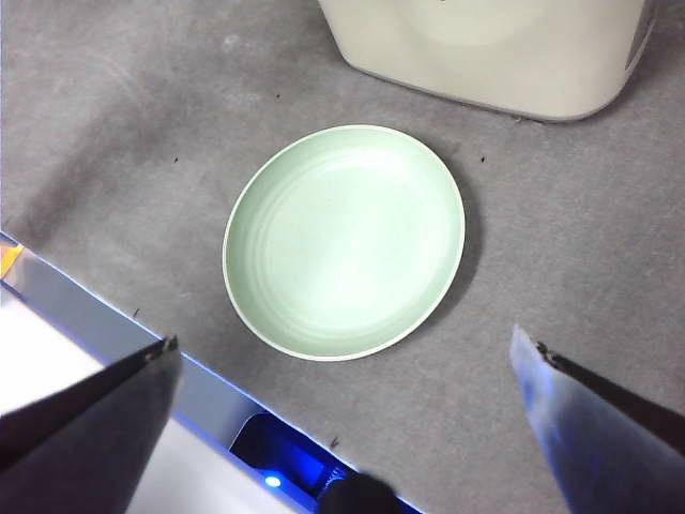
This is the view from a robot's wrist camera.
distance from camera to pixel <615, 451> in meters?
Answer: 0.092 m
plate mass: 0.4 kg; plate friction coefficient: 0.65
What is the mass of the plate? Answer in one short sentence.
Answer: The plate has a mass of 0.4 kg.
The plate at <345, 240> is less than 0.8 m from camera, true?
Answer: yes
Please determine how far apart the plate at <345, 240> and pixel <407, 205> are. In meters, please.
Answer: 0.058 m
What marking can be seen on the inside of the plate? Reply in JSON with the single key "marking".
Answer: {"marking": "faint concentric rings"}
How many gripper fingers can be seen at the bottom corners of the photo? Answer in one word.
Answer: Two
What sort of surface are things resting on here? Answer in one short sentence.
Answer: They are resting on a grey, cloth-like surface.
